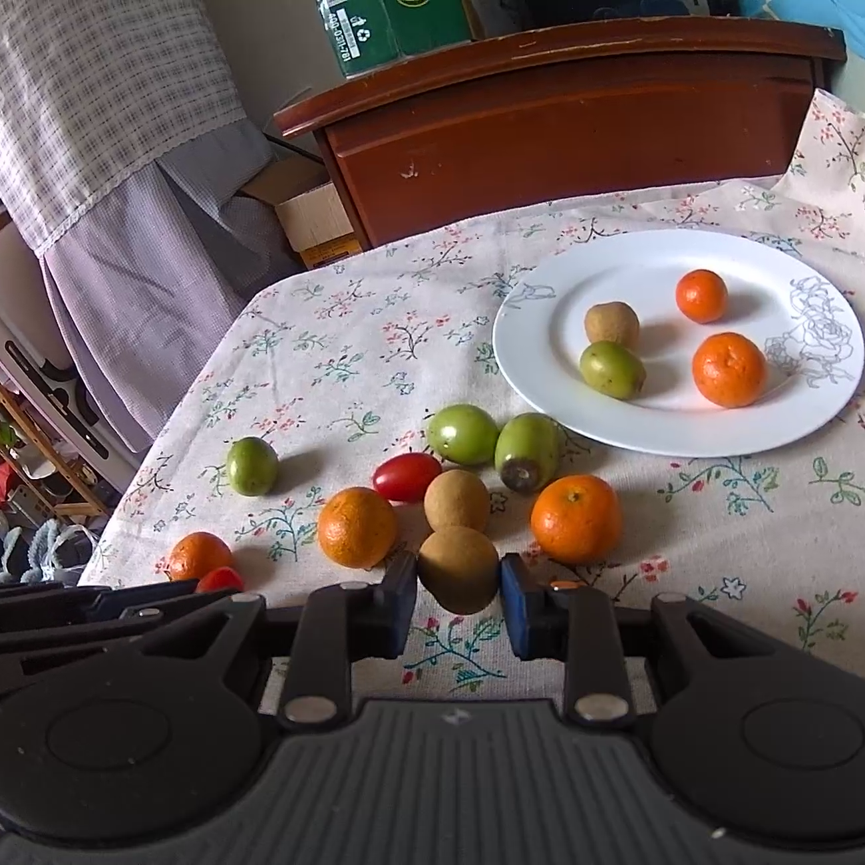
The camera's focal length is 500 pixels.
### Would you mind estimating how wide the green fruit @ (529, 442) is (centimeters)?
2.6 cm.

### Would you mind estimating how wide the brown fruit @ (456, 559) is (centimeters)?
2.2 cm.

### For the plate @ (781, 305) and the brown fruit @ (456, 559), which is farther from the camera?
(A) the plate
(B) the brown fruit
(A) the plate

